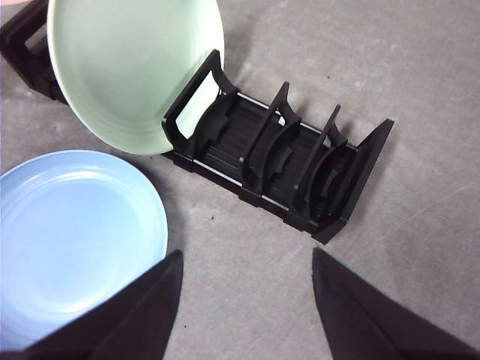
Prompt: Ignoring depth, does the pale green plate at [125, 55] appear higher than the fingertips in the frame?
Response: yes

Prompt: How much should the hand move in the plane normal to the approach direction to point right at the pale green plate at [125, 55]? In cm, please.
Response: left: 11.5, then up: 6.4

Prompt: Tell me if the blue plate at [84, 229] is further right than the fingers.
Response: no

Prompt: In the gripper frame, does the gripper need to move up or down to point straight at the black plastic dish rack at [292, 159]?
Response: down

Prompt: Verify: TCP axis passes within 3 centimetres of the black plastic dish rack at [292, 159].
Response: no

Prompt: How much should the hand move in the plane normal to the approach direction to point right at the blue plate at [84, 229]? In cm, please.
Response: left: 16.1, then down: 9.7

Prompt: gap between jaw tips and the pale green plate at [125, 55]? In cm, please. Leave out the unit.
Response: 27.4

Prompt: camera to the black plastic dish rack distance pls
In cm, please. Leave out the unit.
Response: 35.7

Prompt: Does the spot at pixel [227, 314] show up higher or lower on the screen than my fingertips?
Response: lower

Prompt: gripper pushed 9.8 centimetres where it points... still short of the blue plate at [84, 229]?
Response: yes

